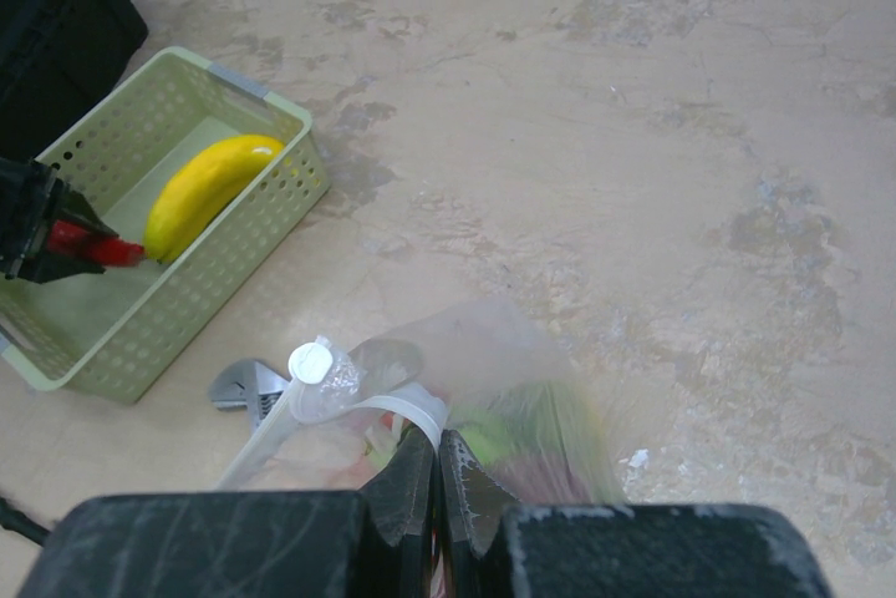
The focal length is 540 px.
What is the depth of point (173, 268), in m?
0.407
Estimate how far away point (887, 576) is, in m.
0.332
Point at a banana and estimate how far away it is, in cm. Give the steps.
Location: (220, 171)
Edge pixels: (145, 248), (255, 134)
Size in the image = sqrt((255 - 145)**2 + (248 - 134)**2) = 158 px
Actual size ~ 13.9 cm
Distance = focal length * actual size / size in the image = 540 * 13.9 / 158 = 47.5 cm
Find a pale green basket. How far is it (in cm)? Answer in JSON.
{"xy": [140, 304], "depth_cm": 39.8}
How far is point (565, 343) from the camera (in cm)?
42.5
